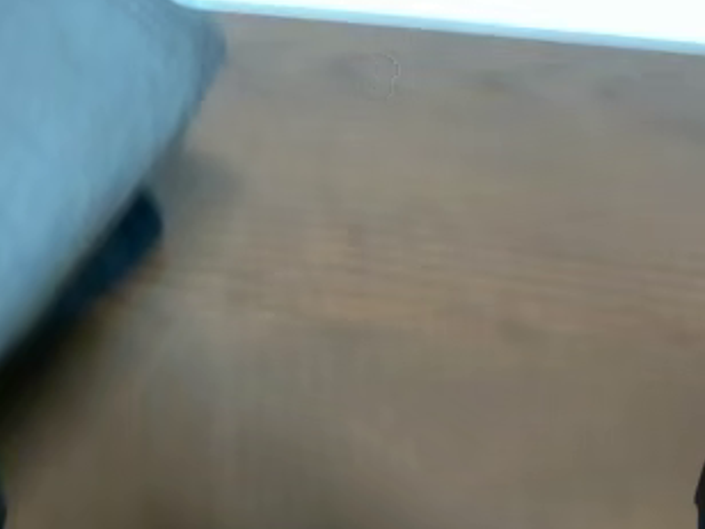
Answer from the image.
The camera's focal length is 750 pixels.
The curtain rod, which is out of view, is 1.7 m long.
<question>How far apart, point to point, are the spot at [115, 429] and the spot near [124, 243]? Measure in metres. Digits only.</question>
<answer>0.101</answer>
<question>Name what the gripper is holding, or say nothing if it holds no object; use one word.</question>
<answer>Nothing</answer>
<question>Along the viewing direction, how far away is the spot at [113, 454]? Measure in metres. Digits only.</question>
<answer>0.279</answer>
<question>How far do you reckon the spot at [33, 344] is from the spot at [509, 369]? Measure in metres. Digits only.</question>
<answer>0.205</answer>
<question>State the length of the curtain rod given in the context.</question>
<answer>1.7 m</answer>
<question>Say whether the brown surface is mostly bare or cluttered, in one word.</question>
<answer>Bare</answer>
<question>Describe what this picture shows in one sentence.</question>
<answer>A blurry view of a brown, wood-like surface with a grey-blue, soft-looking object and something dark beneath it on the left, and a bright white strip along the top.</answer>
